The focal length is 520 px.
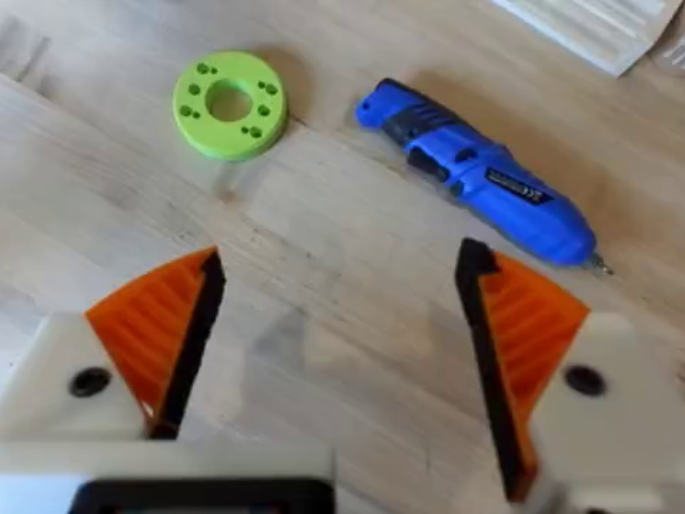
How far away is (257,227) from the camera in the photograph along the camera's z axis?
0.417 m

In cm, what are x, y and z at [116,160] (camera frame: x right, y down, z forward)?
(-18.6, -7.9, 42.2)

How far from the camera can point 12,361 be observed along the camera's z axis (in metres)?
0.382

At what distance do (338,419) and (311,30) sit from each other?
331mm

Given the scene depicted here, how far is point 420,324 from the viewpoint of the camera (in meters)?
0.406

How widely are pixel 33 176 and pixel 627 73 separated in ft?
1.686

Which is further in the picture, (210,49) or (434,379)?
(210,49)

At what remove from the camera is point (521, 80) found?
1.518 ft

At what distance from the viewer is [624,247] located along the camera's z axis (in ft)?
1.415

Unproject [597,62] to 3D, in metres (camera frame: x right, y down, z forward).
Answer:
(0.225, -0.173, 0.468)

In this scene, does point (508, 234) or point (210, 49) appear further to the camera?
point (210, 49)

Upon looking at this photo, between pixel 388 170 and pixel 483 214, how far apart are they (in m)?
0.085

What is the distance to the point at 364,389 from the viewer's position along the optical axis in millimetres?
393

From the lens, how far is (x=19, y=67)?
436mm

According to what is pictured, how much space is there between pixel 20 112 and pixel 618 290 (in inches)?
20.07

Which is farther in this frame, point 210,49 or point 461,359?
point 210,49

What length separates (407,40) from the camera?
0.466 metres

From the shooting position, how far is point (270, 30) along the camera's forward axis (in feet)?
1.510

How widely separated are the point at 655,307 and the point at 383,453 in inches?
9.57

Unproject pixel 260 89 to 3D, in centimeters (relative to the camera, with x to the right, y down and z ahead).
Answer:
(-6.7, -13.8, 42.4)

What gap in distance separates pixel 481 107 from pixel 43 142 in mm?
370
